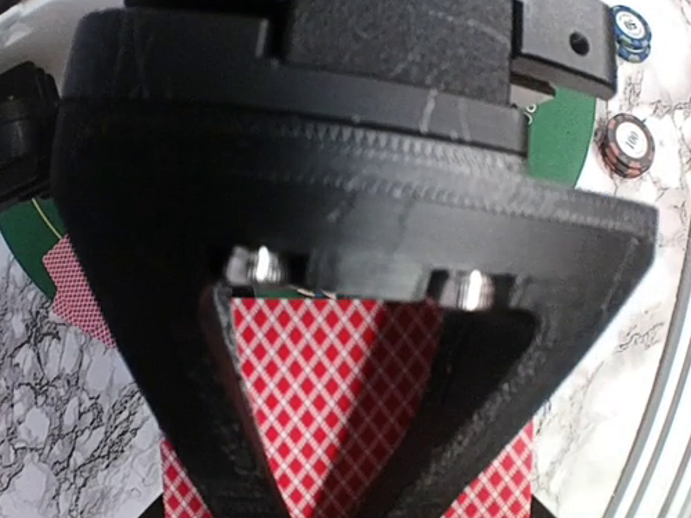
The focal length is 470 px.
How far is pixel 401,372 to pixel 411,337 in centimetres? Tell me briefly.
Just about 0.6 centimeters.
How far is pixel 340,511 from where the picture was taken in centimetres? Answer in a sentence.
I'd say 6.8 centimeters.
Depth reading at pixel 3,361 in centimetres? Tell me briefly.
About 25.6 centimeters from the camera.
